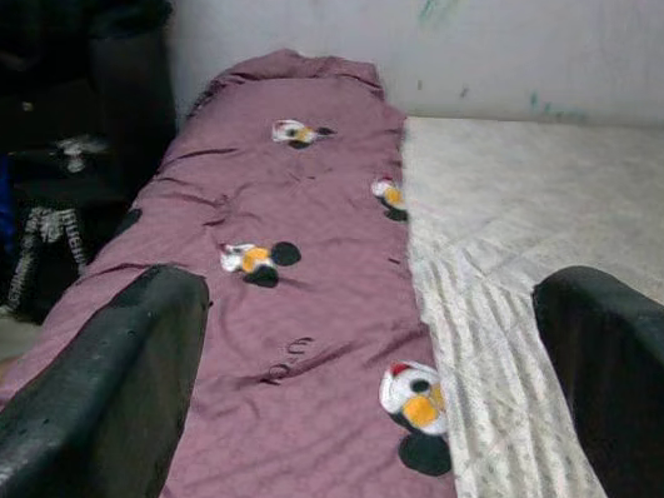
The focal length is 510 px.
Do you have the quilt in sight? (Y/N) Y
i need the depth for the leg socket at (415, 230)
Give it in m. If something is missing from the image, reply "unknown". unknown
